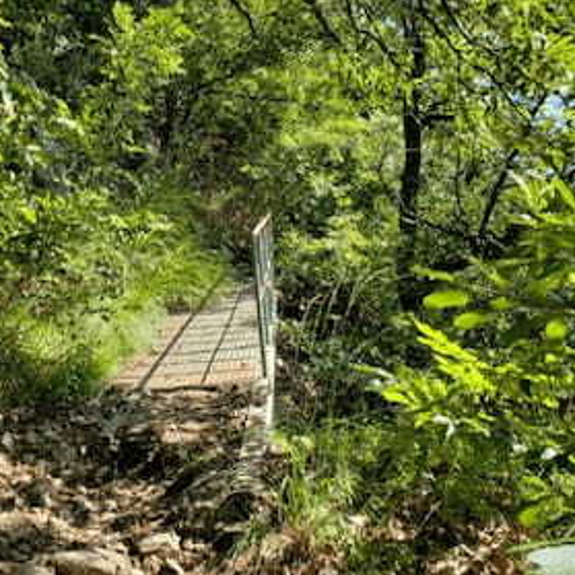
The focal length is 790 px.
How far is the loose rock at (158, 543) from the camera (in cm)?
392.0
